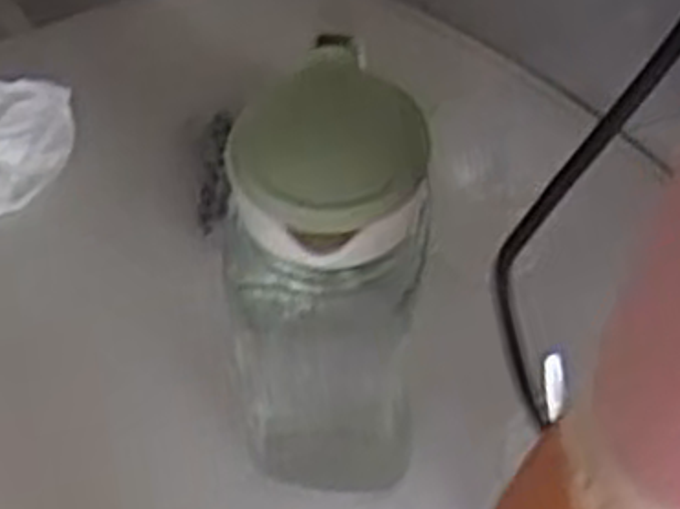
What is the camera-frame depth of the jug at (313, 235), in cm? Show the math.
Edges: (328, 33), (325, 489)
Actual size parallel to the image plane ≈ 20.9 cm
Size in pixels = √((328 − 325)² + (489 − 33)²) = 456 px
Focal length ≈ 1360 px
Depth = focal length × actual size ÷ size in pixels = 1360 × 20.9 ÷ 456 = 62.3 cm
